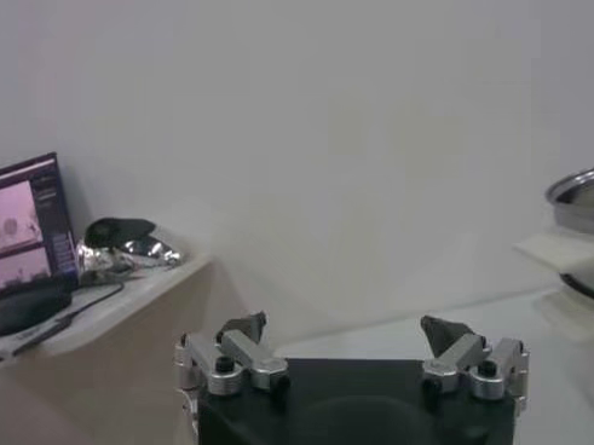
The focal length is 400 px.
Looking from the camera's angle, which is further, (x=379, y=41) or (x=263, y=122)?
(x=263, y=122)

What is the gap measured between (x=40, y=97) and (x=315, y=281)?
2.053 ft

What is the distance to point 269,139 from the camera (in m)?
0.705

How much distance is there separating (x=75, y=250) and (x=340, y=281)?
0.502 metres

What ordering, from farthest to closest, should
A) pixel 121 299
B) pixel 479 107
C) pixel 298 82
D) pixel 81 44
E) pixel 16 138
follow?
1. pixel 16 138
2. pixel 81 44
3. pixel 298 82
4. pixel 479 107
5. pixel 121 299

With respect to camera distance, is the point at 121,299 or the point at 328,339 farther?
the point at 328,339

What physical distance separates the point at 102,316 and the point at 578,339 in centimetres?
48.5

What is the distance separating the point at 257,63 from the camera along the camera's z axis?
68.7cm

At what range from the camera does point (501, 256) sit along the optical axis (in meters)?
0.649

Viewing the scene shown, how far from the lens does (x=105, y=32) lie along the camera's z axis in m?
0.740

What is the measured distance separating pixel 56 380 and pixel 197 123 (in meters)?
0.645

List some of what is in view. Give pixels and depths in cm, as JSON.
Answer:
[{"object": "laptop", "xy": [0, 229], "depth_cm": 82.9}]

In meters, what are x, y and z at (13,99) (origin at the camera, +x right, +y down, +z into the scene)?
(-0.541, -0.236, 0.806)

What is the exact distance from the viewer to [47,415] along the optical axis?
923 mm

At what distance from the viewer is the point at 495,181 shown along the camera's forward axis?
0.631m

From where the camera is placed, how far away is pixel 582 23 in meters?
0.559

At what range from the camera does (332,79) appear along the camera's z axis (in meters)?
0.663

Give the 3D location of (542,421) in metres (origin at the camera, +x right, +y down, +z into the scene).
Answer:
(0.251, 0.203, 0.382)
